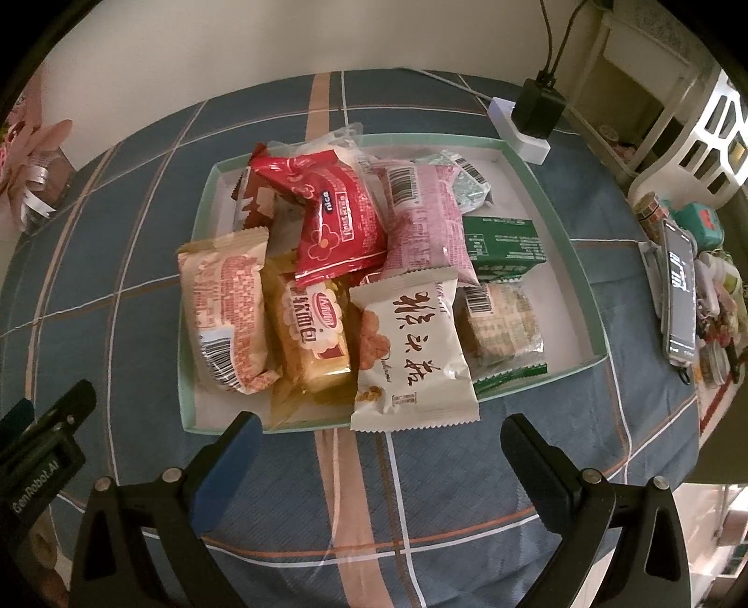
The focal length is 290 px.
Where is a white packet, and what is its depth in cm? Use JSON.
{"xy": [414, 374], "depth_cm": 14.2}
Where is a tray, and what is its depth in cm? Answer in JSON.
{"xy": [557, 285], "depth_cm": 20.6}
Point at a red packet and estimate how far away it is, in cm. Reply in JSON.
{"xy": [344, 237], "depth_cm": 15.2}
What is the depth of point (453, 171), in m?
0.176
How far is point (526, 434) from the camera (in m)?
0.084
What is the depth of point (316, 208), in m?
0.135
